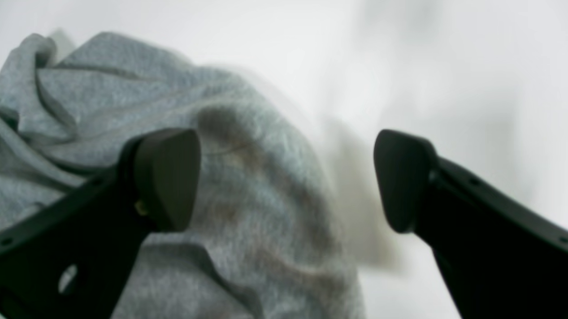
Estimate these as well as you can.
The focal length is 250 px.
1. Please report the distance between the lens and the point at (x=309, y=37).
6.1 inches
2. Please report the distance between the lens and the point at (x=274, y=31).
6.2 inches
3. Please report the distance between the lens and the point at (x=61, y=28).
7.2 inches
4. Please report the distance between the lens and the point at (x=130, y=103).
5.0 inches
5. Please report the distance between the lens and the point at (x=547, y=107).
5.4 inches
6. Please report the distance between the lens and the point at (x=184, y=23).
6.6 inches
